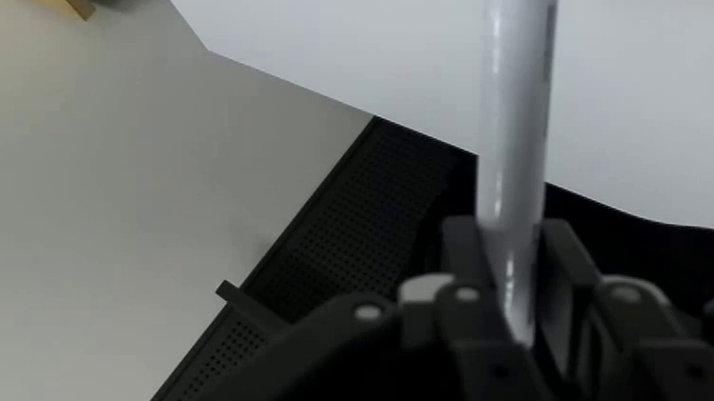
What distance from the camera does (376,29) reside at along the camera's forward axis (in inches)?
18.77

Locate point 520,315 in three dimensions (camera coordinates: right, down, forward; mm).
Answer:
(37, 26, 158)

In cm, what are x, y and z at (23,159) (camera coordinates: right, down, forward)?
(-52.1, -6.5, 111.6)

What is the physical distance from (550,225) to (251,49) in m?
0.538

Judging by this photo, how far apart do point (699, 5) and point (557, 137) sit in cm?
16.3

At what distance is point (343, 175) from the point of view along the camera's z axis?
887mm

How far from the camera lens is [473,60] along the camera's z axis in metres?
0.430

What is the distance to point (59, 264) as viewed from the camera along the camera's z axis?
1036 millimetres

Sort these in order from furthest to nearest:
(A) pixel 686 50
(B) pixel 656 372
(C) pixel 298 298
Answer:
1. (C) pixel 298 298
2. (A) pixel 686 50
3. (B) pixel 656 372

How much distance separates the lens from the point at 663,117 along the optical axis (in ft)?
1.173

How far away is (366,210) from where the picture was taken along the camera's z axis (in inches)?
33.97

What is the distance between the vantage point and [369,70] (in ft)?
1.762

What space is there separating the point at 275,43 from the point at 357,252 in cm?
31.7

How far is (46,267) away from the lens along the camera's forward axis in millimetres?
1035

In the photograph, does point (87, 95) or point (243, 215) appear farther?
point (87, 95)

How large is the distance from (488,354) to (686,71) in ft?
0.880

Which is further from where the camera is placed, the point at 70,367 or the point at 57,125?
the point at 57,125
